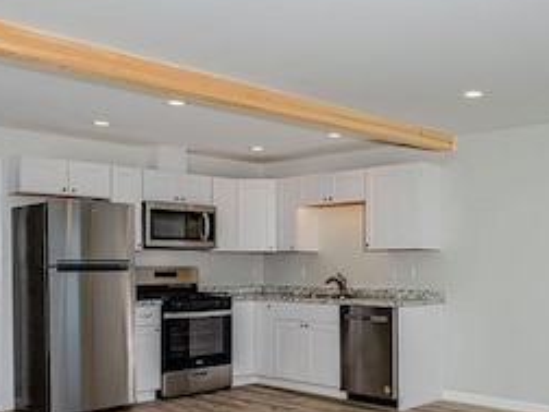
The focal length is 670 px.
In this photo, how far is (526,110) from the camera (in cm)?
507

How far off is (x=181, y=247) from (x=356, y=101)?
2.67 meters

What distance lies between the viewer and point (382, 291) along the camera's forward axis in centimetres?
677

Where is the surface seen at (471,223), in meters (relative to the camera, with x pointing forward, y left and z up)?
(6.06, -1.82, -0.17)

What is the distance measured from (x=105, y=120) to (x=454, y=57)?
3.09m

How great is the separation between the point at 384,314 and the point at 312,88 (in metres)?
2.31

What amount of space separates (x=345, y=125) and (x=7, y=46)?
2571 millimetres

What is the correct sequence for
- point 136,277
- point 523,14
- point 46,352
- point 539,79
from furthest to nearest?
point 136,277 > point 46,352 > point 539,79 > point 523,14

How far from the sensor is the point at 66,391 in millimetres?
5495

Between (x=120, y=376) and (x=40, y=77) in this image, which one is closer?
(x=40, y=77)

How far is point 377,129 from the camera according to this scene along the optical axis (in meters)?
5.48

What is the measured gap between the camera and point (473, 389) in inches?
233

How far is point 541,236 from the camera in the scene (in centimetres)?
556

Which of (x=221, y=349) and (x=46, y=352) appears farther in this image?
(x=221, y=349)

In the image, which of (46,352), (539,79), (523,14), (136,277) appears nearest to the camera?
(523,14)

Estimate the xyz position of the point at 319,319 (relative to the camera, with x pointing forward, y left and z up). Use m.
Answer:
(6.44, -0.44, -1.11)

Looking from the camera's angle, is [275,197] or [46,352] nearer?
[46,352]

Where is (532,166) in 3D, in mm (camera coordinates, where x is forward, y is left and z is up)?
(5668, -2223, 327)

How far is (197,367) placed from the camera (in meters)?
6.49

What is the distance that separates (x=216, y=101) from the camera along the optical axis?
4343mm

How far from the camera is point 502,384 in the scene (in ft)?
18.8

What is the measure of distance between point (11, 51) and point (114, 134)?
290cm

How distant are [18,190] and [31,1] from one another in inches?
119
